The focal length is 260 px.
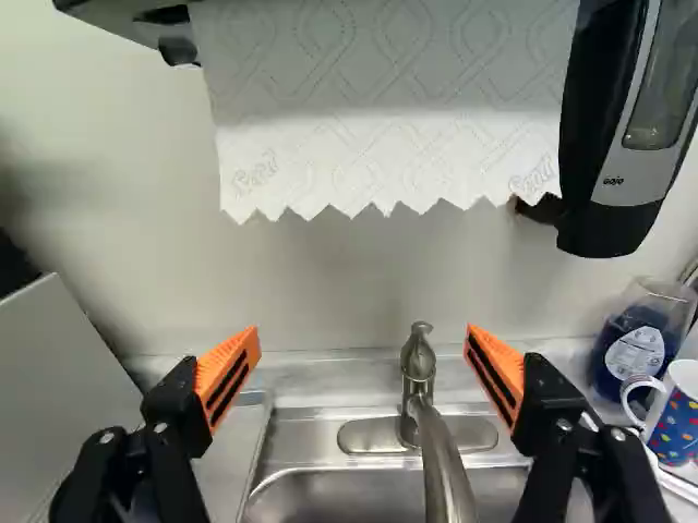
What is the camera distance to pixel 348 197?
15.6cm

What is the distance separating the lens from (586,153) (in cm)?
24.8

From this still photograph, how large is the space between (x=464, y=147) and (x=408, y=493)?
0.50m

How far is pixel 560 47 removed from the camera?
136 mm

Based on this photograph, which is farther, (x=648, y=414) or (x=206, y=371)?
(x=648, y=414)

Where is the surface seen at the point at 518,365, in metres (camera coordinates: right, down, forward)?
(0.081, 0.048, 0.132)

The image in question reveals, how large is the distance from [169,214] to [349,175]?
34.2 cm

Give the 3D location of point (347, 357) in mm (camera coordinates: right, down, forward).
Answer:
(-21, 157, 476)

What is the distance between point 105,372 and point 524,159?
59.1 centimetres

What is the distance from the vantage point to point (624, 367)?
1.292 feet

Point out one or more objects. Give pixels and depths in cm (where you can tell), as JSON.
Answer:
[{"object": "soap dispenser", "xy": [628, 131], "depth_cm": 22.9}, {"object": "blue soap bottle", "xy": [639, 342], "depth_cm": 36.8}, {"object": "dotted mug", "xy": [674, 420]}, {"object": "faucet", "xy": [443, 469], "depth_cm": 21.3}]

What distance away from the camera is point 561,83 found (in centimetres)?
14.3

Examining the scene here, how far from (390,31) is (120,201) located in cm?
42.0

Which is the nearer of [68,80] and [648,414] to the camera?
[68,80]

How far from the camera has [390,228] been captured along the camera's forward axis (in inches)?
14.80

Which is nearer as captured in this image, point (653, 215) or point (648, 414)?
point (653, 215)

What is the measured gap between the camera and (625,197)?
256mm

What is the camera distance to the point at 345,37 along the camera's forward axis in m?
0.14
